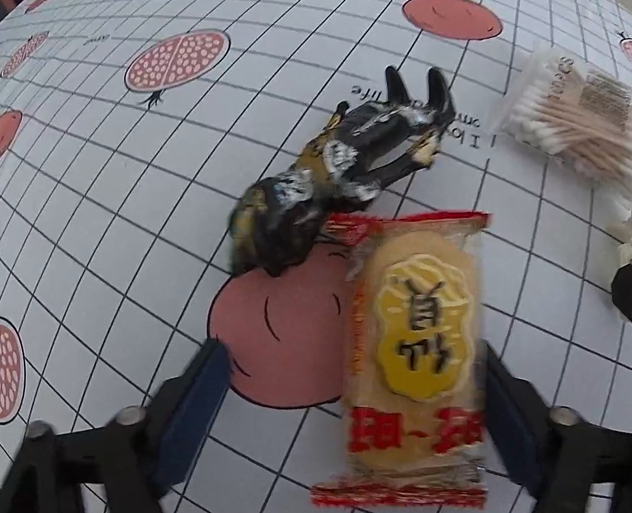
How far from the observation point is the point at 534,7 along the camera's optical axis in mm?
182

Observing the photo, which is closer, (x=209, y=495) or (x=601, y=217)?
(x=209, y=495)

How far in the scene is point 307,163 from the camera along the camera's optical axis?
120 millimetres

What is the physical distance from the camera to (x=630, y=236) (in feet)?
0.36

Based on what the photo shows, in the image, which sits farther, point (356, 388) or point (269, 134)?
point (269, 134)

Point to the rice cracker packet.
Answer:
[418, 356]

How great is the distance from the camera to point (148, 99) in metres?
0.17

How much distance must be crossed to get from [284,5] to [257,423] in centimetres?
23.2

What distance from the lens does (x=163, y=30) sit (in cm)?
19.0

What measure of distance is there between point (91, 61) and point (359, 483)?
29.1 centimetres

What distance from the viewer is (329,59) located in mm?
165

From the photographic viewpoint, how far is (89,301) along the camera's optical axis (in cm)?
13.1

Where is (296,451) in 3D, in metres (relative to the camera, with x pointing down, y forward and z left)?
(0.067, 0.108, 0.008)

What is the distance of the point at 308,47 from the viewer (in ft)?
0.56

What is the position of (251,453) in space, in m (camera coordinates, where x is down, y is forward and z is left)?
(0.069, 0.109, 0.024)

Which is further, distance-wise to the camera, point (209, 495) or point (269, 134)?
point (269, 134)

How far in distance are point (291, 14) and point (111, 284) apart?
0.602 ft

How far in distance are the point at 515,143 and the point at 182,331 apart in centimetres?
16.7
